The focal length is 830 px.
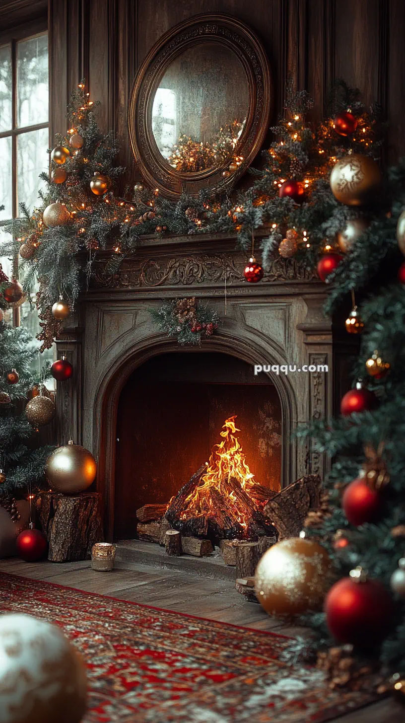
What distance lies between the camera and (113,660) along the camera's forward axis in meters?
3.20

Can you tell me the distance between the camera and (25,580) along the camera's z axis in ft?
14.7

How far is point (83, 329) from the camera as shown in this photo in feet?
17.1

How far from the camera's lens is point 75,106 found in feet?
17.2

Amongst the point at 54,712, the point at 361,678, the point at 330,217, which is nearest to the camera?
the point at 54,712

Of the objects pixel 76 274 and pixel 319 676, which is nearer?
pixel 319 676

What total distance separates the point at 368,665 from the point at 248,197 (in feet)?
8.07

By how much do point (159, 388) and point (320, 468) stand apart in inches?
60.4

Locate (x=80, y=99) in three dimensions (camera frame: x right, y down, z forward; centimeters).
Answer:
(-77, -165, 522)

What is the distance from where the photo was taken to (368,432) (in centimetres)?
298

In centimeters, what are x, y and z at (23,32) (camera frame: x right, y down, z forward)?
(-130, -238, 600)

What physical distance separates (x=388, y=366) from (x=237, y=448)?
1.99 m

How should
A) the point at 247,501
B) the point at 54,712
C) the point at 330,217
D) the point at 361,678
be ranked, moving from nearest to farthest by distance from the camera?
the point at 54,712, the point at 361,678, the point at 330,217, the point at 247,501

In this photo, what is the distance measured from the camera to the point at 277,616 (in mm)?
3373

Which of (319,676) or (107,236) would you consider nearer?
(319,676)

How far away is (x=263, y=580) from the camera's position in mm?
3391

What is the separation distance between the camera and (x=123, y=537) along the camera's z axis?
5.23 meters

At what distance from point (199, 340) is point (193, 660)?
1.92 metres

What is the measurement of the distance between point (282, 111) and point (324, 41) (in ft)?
1.33

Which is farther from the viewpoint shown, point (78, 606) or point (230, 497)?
point (230, 497)

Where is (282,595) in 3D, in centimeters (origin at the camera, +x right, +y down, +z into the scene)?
(32, 94, 332)

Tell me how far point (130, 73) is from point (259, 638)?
3.42 m

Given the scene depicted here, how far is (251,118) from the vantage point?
14.8 feet
